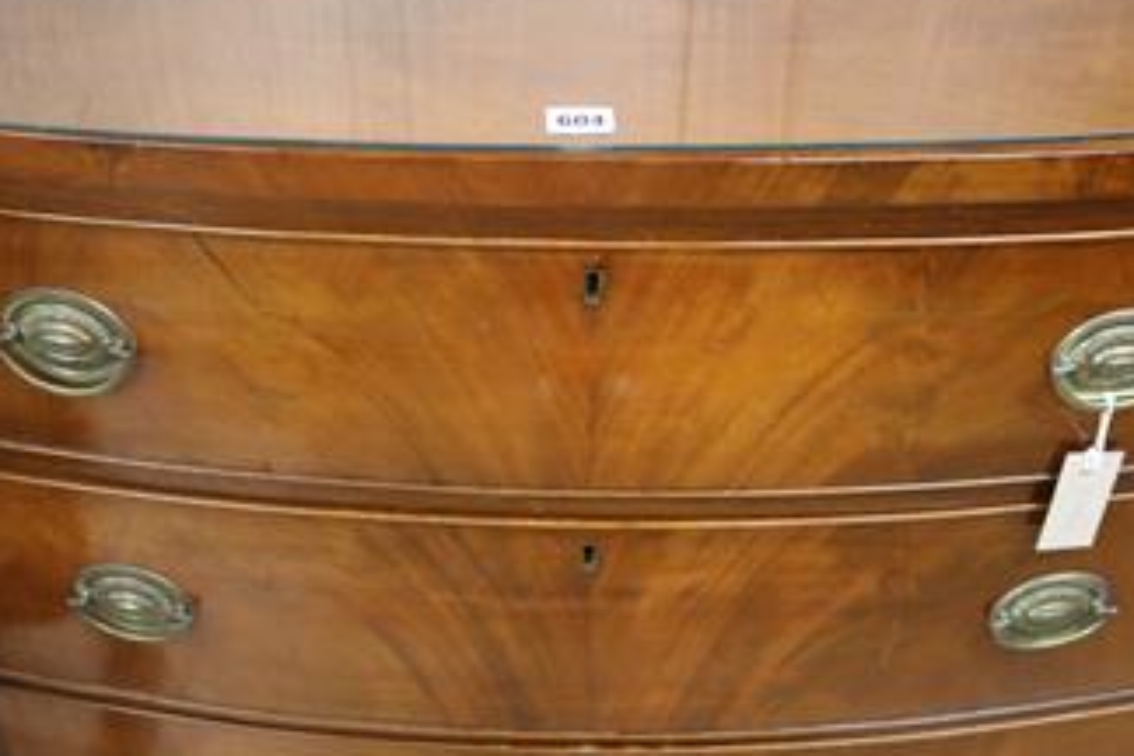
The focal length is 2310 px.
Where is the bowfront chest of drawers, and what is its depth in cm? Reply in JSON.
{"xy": [586, 337], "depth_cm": 123.0}
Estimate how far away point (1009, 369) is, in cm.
125.6
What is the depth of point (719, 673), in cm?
141.2
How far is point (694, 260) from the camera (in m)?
1.199
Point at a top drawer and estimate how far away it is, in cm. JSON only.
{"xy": [579, 344], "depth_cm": 123.3}
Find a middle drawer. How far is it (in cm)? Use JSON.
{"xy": [579, 603], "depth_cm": 136.4}
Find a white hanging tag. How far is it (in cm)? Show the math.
Position in the image: (1083, 491)
Edge pixels: (1055, 551), (1114, 404)
Size in the image = √((1114 - 1055)² + (551 - 404)²) = 158 px
Real size ≈ 9.0 cm
Distance from the camera = focal length × real size / size in the image = 2310 × 9.0 / 158 = 131.6 cm
